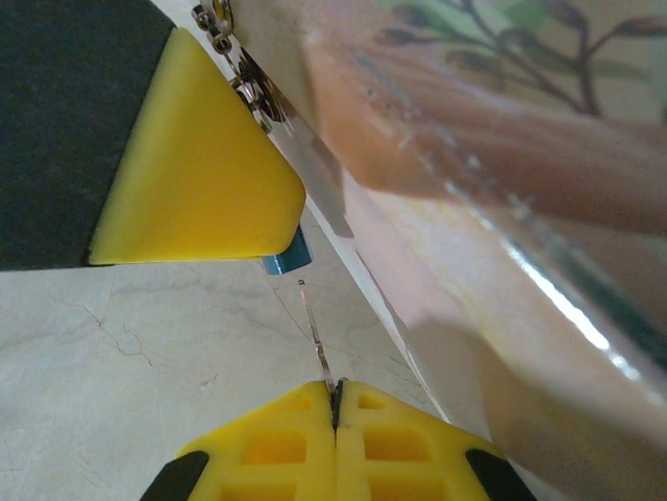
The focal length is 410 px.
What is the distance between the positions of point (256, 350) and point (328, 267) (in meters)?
0.049

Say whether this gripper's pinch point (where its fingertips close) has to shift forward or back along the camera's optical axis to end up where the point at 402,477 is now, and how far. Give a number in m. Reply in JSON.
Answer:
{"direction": "back", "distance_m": 0.034}

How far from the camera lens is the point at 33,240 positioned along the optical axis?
5.1cm

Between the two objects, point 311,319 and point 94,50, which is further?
point 311,319

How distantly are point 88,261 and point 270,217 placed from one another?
3.2 centimetres

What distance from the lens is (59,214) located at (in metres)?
0.052

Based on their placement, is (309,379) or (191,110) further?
(309,379)

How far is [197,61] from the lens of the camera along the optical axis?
0.192ft

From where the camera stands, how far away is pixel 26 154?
51mm

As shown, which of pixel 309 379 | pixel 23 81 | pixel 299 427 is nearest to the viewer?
pixel 23 81

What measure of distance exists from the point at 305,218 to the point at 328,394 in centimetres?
12.5

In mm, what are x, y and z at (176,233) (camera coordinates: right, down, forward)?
(-23, -3, 61)

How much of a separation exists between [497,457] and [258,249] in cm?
5.2

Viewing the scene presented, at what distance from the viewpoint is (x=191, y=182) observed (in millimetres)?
61

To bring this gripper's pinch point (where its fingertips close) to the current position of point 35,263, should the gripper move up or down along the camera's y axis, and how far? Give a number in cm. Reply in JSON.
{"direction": "up", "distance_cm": 3.4}

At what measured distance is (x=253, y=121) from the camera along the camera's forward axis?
0.227ft

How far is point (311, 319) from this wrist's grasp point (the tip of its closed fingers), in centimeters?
8.2

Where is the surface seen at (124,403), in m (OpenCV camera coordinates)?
(-0.101, 0.075, 0.202)

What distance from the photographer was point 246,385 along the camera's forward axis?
0.584ft

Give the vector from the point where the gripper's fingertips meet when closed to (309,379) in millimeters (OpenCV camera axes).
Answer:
(-9, 17, 74)

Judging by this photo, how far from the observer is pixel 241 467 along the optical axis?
61mm

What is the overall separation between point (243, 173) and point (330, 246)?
12.0 centimetres

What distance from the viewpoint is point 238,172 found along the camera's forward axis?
0.224ft

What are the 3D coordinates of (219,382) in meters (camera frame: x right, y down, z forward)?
(-0.049, 0.059, 0.184)

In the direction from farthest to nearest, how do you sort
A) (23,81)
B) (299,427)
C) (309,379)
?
(309,379) > (299,427) > (23,81)

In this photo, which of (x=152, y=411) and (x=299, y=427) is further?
(x=152, y=411)
